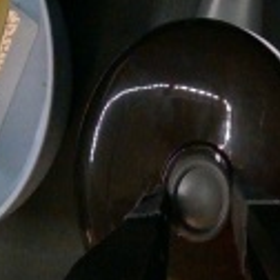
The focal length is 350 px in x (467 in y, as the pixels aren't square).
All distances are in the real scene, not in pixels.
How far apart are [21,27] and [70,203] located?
0.08 meters

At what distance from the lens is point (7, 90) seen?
0.20m

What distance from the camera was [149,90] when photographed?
13.6 cm

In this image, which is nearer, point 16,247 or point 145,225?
point 145,225

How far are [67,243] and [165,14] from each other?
11.8cm

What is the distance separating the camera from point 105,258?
0.09 metres

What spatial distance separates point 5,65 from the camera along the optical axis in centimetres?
19.4

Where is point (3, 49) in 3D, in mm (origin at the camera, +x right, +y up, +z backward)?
(-70, 34, -190)

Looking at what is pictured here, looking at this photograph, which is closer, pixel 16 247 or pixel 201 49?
pixel 201 49

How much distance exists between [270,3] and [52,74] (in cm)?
11.8

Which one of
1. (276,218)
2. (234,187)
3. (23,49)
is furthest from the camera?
(23,49)

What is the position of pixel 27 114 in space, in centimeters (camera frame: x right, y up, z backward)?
(-6.3, 1.1, -20.9)

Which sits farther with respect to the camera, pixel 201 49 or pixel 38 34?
pixel 38 34

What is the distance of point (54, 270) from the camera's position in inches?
8.66

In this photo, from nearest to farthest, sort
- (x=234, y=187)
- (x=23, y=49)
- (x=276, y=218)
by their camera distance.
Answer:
1. (x=276, y=218)
2. (x=234, y=187)
3. (x=23, y=49)

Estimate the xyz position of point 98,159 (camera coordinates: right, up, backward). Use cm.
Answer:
(-1.6, -0.6, -14.1)

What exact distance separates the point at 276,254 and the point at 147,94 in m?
0.07

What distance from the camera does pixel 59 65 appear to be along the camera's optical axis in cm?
16.4

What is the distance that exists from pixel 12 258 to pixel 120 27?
127mm

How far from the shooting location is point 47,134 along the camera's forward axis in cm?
16.2

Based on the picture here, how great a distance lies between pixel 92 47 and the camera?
21.0 cm

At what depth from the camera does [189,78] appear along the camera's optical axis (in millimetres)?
132

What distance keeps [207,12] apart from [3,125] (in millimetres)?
121
